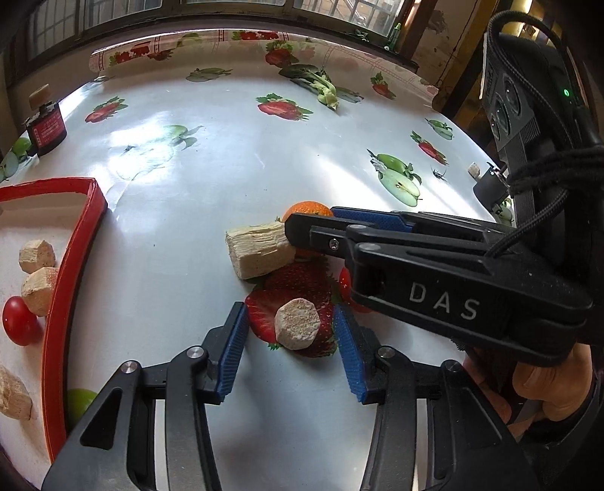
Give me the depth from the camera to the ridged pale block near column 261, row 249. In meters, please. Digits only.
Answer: 0.124
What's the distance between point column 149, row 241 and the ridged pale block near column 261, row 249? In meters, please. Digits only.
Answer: 0.080
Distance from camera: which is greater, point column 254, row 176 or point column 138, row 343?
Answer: point column 254, row 176
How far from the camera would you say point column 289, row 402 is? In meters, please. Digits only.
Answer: 0.106
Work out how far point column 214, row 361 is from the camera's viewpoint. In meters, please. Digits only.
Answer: 0.073
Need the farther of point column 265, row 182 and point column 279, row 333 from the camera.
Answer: point column 265, row 182
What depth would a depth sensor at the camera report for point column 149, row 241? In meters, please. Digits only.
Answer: 0.136
